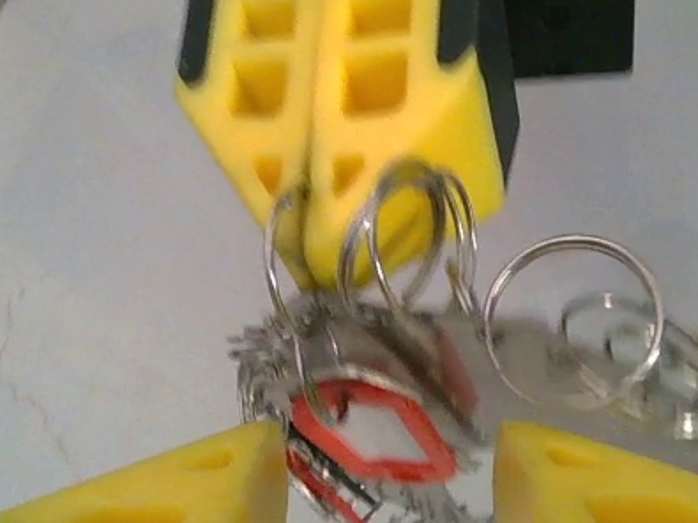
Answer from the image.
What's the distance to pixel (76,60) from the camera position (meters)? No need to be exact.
0.63
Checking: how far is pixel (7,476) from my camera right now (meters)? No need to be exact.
0.40
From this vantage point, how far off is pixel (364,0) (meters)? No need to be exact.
0.10
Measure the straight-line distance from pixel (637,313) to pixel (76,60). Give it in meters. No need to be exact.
0.54
